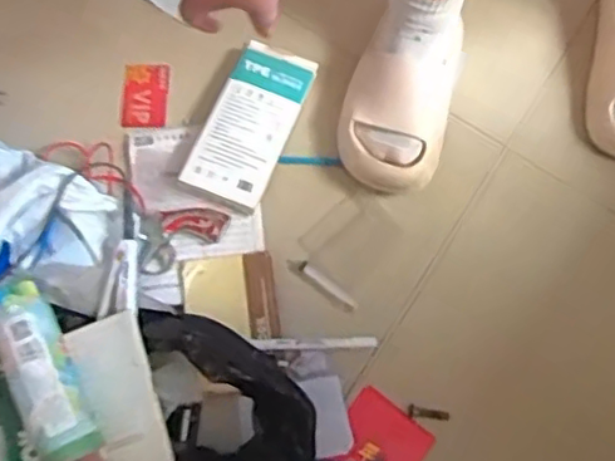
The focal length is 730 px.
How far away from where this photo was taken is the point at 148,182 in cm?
83.2

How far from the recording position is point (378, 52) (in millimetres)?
818

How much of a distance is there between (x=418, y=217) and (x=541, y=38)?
0.299 meters

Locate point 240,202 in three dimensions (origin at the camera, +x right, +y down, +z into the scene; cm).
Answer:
(-7.3, -3.1, 79.9)

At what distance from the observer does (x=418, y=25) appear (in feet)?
2.568

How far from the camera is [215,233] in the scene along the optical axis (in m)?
0.786

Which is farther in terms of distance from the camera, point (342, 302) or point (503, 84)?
point (503, 84)

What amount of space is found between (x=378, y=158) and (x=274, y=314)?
0.204m

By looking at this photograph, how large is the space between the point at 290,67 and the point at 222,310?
0.972 ft

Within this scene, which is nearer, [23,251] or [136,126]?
[23,251]

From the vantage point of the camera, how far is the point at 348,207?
838mm

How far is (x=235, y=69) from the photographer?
85.0cm

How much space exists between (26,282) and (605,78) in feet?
2.222

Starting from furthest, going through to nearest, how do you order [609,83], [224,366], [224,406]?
[609,83] > [224,406] > [224,366]

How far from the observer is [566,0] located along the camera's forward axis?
0.921 meters

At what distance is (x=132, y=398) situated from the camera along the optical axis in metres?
0.698

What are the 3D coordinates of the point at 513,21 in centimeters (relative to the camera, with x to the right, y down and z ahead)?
(27.0, -27.2, 92.9)

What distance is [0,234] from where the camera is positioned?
0.716 metres

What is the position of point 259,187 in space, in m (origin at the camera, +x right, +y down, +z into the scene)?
(-0.052, -0.048, 0.802)

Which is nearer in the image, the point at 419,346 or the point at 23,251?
the point at 23,251

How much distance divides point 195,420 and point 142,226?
20.4 cm

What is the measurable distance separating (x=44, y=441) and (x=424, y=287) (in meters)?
0.417

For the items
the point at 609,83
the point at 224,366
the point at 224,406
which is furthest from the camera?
the point at 609,83
